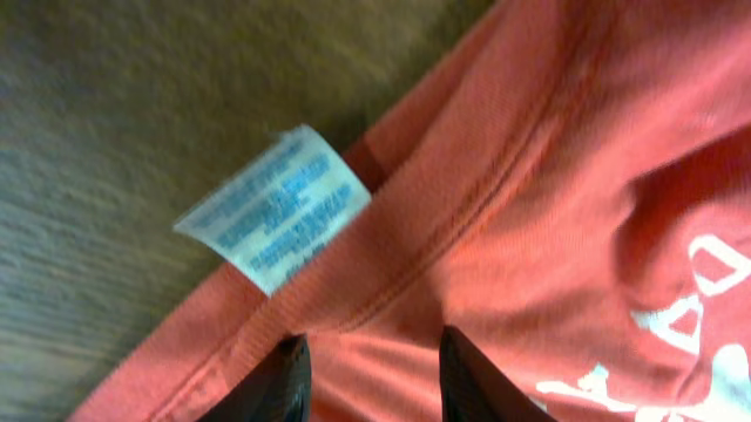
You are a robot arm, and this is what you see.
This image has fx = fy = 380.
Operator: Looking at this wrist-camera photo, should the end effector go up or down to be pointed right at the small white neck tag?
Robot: up
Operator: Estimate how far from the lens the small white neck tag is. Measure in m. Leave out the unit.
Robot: 0.087
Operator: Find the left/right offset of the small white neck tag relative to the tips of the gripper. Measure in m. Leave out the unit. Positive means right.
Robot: -0.022
